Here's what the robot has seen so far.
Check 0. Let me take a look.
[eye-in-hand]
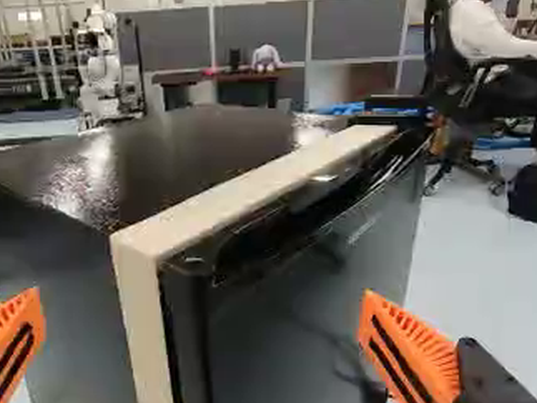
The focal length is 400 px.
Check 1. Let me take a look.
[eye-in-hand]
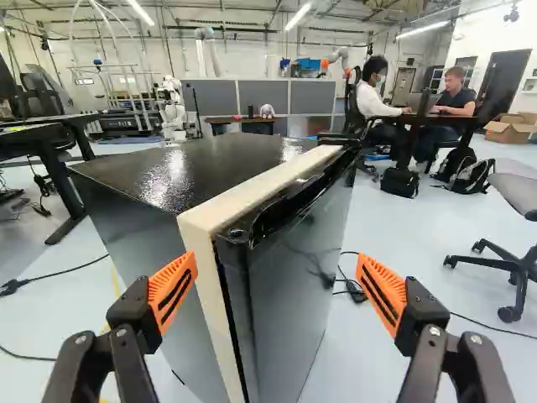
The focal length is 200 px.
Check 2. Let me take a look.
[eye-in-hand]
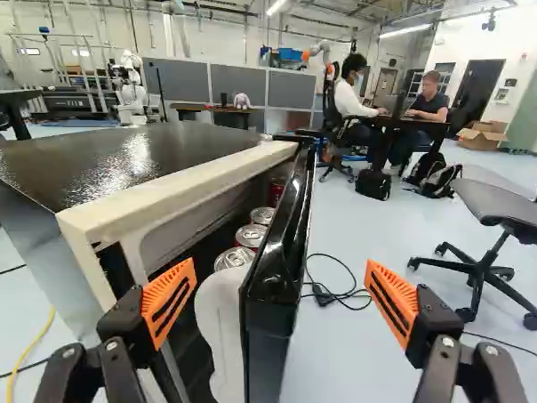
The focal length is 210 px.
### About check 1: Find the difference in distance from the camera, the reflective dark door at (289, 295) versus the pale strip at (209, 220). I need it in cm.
11.6 centimetres.

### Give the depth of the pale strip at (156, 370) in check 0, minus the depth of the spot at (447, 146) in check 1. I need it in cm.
-214.4 centimetres.

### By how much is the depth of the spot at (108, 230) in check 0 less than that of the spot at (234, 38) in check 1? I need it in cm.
560.0 centimetres.

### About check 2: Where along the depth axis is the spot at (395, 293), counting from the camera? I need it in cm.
12.5 centimetres.

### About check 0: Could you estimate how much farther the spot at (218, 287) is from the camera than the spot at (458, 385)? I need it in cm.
11.9 centimetres.

